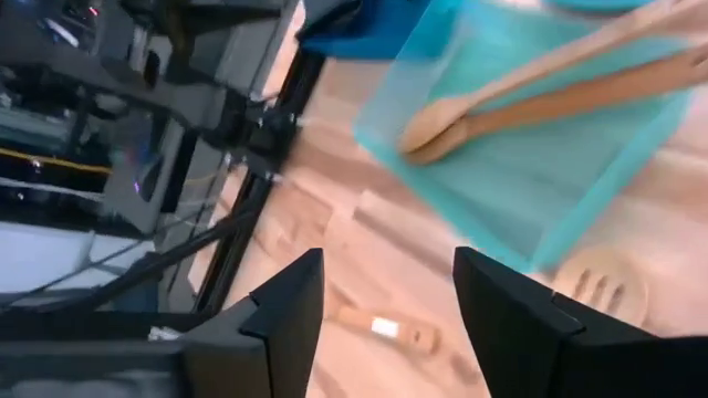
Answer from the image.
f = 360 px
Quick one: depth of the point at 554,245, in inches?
12.0 in
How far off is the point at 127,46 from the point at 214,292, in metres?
0.542 m
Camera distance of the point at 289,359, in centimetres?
6.9 cm
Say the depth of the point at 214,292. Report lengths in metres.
0.664 m
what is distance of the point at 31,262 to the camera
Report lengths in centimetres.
268.8 cm
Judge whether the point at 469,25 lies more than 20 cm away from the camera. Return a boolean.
true
